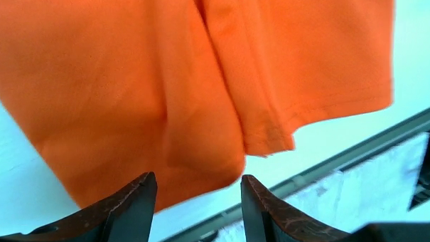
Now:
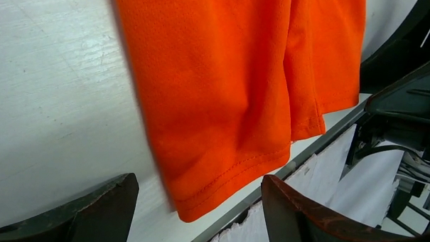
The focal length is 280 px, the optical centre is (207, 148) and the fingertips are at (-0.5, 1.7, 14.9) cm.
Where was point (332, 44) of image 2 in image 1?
[324, 21]
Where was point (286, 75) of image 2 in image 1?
[222, 72]
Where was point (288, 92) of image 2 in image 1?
[227, 94]
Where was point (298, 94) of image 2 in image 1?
[238, 96]
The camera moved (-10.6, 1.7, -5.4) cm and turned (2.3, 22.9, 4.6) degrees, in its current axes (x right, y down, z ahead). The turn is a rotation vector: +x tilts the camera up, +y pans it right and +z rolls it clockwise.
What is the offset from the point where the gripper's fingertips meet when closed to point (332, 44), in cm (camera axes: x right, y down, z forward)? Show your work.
Match in image 1: (324, 21)
Lens distortion: small
Corrected for the turn = (324, 21) rotated by (-2.3, -22.9, -4.6) degrees = (196, 39)
Shift in x = 196 - 332 = -136 px
Pixels from centre = 196 - 207 = -11 px
Depth = (focal length * move right - pixels from centre * move ahead) / shift = (280 * (-10.6) - (-11) * (-5.4)) / (-136) = (-2968 - 59.4) / (-136) = -3027.4 / (-136) = 22.3 cm
Right of the camera: about 10.1 cm
Down from the camera: about -8.4 cm
Offset = (right, down, depth) - fingertips = (10.1, -8.4, 22.3) - (-0.5, 1.7, 14.9) = (10.6, -10.1, 7.4) cm
Between the fingers? no
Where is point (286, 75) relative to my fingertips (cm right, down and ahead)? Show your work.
Match in image 1: (222, 72)
Lens distortion: small
Corrected for the turn = (222, 72) rotated by (-2.3, -22.9, -4.6) degrees = (100, 83)
Shift in x = 100 - 286 = -186 px
Pixels from centre = 100 - 207 = -107 px
Depth = (focal length * move right - pixels from centre * move ahead) / shift = (280 * (-10.6) - (-107) * (-5.4)) / (-186) = (-2968 - 577.8) / (-186) = -3545.8 / (-186) = 19.1 cm
Right of the camera = (x - centre x) * depth / focal length = (286 - 207) * 19.1 / 280 = 5.4 cm
Down from the camera = (y - centre y) * depth / focal length = (75 - 148) * 19.1 / 280 = -5.0 cm
Offset = (right, down, depth) - fingertips = (5.4, -5.0, 19.1) - (-0.5, 1.7, 14.9) = (5.9, -6.7, 4.2) cm
Between the fingers? no
